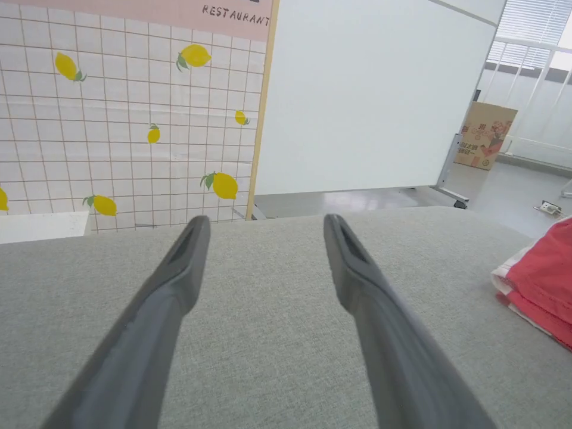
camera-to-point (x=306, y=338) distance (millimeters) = 230
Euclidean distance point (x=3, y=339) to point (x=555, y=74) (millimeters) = 3561
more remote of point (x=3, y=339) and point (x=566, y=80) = point (x=566, y=80)
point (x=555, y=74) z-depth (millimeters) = 2481
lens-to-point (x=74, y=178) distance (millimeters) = 674
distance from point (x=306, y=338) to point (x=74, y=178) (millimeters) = 730
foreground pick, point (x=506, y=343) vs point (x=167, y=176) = point (x=506, y=343)
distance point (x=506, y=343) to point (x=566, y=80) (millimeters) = 3235
